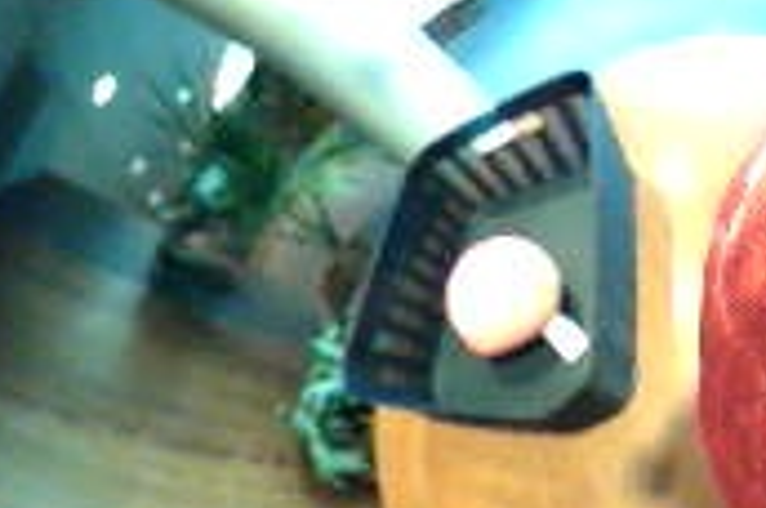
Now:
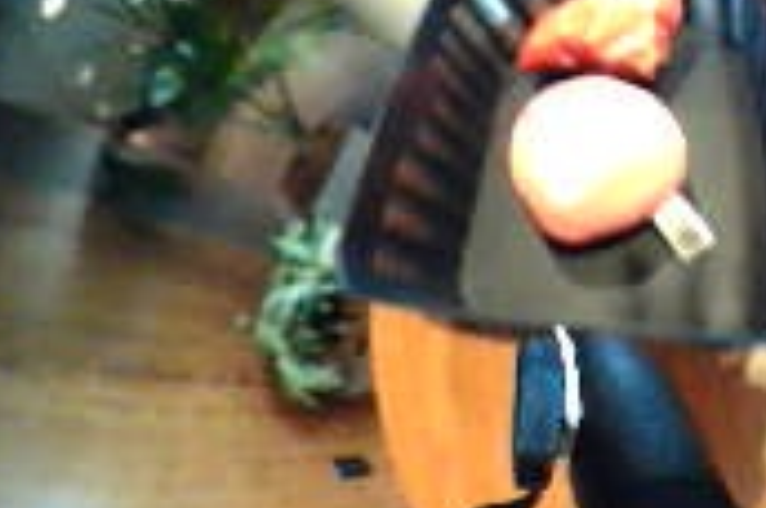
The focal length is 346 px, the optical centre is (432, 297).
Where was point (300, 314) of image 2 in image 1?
[331, 406]
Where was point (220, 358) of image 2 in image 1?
[261, 440]
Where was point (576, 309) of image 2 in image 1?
[505, 403]
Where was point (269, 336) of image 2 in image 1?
[304, 423]
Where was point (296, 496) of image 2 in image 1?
out of view
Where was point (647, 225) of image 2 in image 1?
[541, 339]
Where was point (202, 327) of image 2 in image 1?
[247, 412]
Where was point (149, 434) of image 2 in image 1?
[192, 498]
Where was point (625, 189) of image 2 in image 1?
[512, 318]
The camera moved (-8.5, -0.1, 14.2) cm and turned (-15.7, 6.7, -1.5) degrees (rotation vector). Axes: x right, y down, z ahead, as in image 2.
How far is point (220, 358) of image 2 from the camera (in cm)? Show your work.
Same point in image 1: (261, 440)
Lens distortion: too large to triangulate
Depth by eye ~ 111.6 cm
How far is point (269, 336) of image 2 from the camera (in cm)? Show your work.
Same point in image 1: (304, 423)
Lens distortion: too large to triangulate
Depth by eye ~ 97.3 cm
